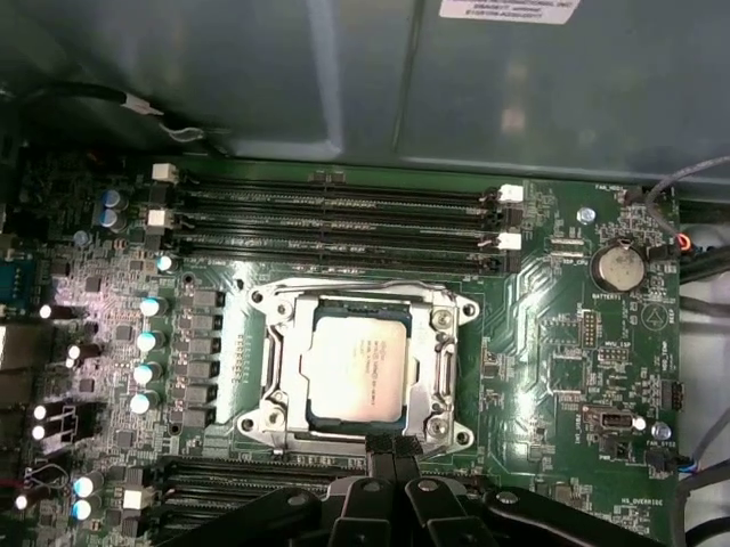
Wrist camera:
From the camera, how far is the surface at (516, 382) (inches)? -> 7.8 in.
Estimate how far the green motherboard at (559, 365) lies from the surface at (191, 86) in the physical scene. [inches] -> 7.3 in.
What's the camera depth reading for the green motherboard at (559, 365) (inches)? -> 7.9 in.
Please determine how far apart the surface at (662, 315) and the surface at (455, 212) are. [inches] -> 4.1 in.
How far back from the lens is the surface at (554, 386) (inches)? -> 7.8 in.
